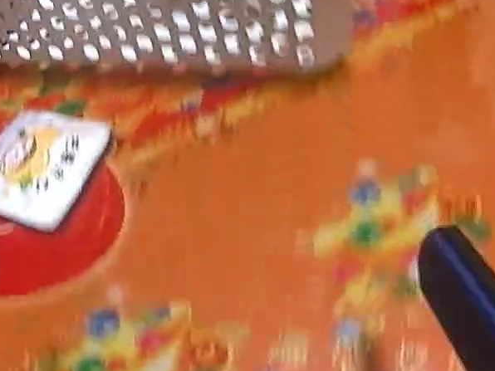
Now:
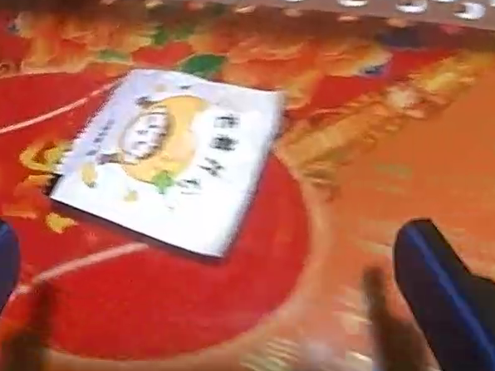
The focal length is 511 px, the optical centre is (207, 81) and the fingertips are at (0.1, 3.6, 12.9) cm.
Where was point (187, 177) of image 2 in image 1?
[41, 180]
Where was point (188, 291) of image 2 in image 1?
[33, 252]
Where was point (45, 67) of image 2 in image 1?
out of view
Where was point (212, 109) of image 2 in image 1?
[64, 136]
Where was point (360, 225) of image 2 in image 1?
[160, 212]
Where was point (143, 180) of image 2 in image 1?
[13, 184]
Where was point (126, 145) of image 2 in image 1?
[6, 161]
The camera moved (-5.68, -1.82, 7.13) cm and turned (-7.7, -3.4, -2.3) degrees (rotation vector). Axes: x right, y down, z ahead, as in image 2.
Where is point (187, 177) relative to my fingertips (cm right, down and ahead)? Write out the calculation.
Match in image 1: (41, 180)
Lens distortion: too large to triangulate
Depth by eye ≈ 15.8 cm
Right of the camera = (x − centre x) × depth / focal length = (187 − 207) × 15.8 / 511 = -0.6 cm
Down from the camera = (y − centre y) × depth / focal length = (177 − 81) × 15.8 / 511 = 3.0 cm
Offset = (right, down, depth) − fingertips = (-0.6, 3.0, 15.8) − (0.1, 3.6, 12.9) = (-0.7, -0.6, 2.9) cm
Would the fingertips close on that exact spot? no
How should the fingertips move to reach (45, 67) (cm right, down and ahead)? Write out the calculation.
Match in image 1: out of view, so can't triangulate
Depth by eye ≈ 22.3 cm
Right of the camera ≈ -7.3 cm
Down from the camera ≈ -0.6 cm
Offset = (right, down, depth) − fingertips = (-7.3, -0.6, 22.3) − (0.1, 3.6, 12.9) = (-7.4, -4.2, 9.4) cm
Would the fingertips close on that exact spot? no
